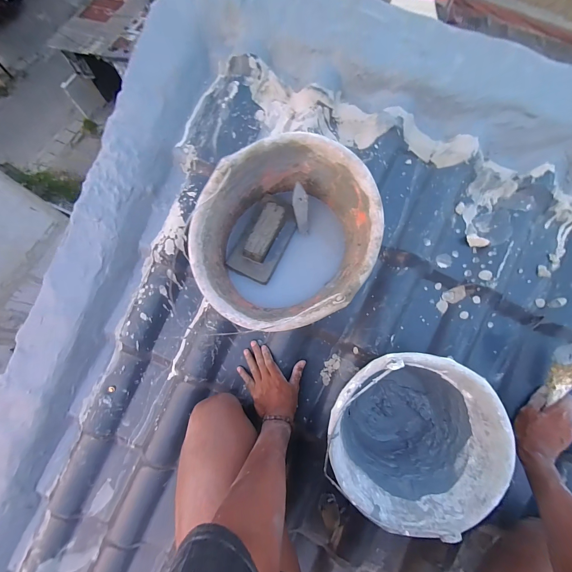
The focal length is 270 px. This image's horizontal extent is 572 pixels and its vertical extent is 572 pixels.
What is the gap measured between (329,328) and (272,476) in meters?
0.299

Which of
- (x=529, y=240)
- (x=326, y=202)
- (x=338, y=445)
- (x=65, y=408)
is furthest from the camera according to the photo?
(x=65, y=408)

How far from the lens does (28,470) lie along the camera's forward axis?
24.84 inches

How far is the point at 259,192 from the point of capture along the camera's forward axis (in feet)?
1.582

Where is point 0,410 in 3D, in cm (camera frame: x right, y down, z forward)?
(-61.6, 26.9, 58.2)

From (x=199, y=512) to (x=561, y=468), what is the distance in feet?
2.299

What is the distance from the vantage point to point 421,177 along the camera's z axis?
576mm

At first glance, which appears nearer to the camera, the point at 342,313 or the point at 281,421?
the point at 281,421

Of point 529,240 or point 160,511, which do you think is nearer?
point 529,240

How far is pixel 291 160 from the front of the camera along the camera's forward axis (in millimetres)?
431

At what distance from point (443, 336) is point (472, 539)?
0.450 m

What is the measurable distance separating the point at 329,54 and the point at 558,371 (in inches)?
28.89

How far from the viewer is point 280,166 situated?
0.437 metres

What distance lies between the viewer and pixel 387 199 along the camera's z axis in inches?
22.65

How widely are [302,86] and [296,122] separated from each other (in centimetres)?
7.2

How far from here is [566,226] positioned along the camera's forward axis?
1.824ft

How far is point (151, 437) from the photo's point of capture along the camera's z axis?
623mm

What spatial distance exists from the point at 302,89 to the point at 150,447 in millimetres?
850

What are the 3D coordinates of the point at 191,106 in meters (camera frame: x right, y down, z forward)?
(-0.206, -0.391, 0.586)

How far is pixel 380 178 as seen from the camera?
22.21 inches

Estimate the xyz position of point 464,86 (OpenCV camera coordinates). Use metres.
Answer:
(0.341, -0.380, 0.515)

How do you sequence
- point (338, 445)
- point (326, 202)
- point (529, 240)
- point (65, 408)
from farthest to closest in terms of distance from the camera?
1. point (65, 408)
2. point (529, 240)
3. point (326, 202)
4. point (338, 445)

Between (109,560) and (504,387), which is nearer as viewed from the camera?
(504,387)
